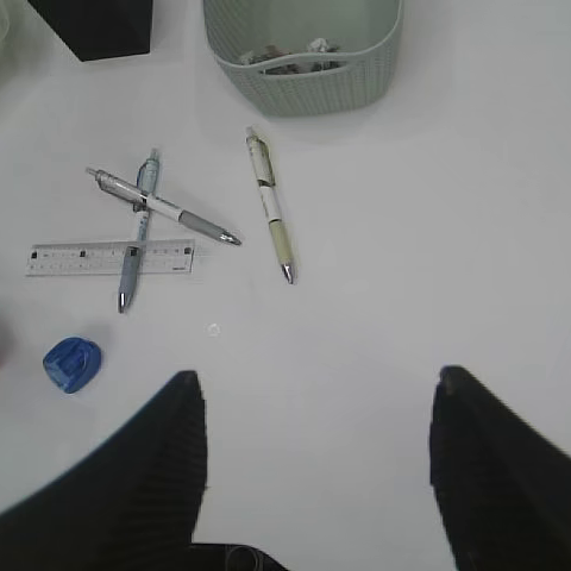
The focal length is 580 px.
If the blue sharpener at (x=73, y=362) is your reference, is the ruler at (x=165, y=256) up or down in this image? Up.
Which horizontal direction in the frame leads the ruler at (x=165, y=256) to the blue sharpener at (x=73, y=362)? Left.
